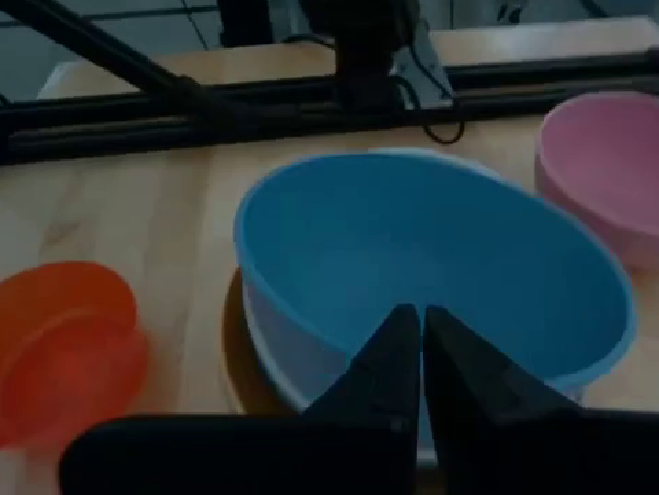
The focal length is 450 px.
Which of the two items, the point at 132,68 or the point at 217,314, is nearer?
the point at 217,314

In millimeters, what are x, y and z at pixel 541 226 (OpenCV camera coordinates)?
(97, -10, 196)

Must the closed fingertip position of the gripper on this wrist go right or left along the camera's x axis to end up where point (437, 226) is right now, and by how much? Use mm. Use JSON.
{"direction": "right", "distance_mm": 33}

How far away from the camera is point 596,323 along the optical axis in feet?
0.514

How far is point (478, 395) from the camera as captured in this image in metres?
0.061

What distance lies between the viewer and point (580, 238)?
18.2 cm

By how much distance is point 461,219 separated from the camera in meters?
0.215

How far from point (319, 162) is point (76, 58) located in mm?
520

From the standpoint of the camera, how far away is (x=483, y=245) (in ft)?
0.691

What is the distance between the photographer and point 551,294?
184 millimetres

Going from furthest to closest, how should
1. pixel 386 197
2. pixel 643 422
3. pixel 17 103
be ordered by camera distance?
pixel 17 103, pixel 386 197, pixel 643 422

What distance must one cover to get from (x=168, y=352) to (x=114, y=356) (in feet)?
0.112

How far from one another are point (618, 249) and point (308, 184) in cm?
21.6

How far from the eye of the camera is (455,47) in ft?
1.741

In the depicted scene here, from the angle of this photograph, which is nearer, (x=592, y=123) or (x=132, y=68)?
(x=592, y=123)

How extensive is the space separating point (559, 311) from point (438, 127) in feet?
0.983

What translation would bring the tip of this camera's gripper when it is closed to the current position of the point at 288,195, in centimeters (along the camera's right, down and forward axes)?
(-3.8, -4.1, 8.5)

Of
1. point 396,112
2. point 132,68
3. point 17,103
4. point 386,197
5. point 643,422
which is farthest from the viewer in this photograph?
point 17,103

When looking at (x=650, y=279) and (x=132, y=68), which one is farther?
(x=132, y=68)

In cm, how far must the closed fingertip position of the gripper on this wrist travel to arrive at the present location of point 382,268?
11.1

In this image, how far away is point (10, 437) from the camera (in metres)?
0.275

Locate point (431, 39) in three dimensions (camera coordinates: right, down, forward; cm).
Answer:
(12.8, -26.0, 54.7)

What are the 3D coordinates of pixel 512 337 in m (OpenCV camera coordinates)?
(0.081, 0.040, 0.189)

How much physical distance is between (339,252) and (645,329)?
231mm

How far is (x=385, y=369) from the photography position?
0.071m

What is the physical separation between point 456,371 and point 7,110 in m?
0.534

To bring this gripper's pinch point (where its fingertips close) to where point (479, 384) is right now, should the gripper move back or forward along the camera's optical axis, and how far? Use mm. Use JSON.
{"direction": "back", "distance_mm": 43}
